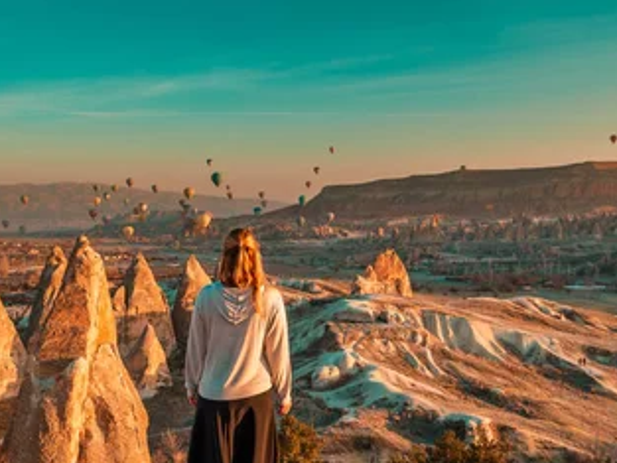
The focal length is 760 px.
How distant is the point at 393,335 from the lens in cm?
4001

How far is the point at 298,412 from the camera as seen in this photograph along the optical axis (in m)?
31.0

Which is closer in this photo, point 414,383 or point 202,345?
point 202,345

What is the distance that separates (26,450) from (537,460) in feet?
70.3

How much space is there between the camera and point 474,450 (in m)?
20.2

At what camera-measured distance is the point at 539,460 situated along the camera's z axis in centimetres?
2843

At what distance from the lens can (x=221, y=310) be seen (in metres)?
4.92

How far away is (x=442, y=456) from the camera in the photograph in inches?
795

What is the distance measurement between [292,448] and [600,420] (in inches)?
749

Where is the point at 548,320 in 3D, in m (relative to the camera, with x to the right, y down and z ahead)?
(16.02, 6.06, 52.24)

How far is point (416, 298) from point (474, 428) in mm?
24649

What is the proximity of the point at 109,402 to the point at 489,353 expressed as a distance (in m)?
32.0

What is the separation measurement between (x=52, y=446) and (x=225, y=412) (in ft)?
27.2

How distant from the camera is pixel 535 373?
39.9 metres

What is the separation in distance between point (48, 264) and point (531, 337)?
86.8ft

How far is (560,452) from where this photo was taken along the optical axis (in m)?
28.9

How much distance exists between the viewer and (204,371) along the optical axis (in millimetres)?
5037

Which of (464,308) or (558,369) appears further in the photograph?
(464,308)

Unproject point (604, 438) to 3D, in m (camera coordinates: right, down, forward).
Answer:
(11.92, 8.45, 31.40)

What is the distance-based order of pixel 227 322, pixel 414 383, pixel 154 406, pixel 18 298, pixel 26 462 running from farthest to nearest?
1. pixel 18 298
2. pixel 414 383
3. pixel 154 406
4. pixel 26 462
5. pixel 227 322

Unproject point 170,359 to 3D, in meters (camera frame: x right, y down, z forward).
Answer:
(-6.39, 5.95, 34.28)

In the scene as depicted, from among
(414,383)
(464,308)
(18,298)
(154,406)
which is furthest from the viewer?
(18,298)

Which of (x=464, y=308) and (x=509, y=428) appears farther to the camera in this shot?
(x=464, y=308)
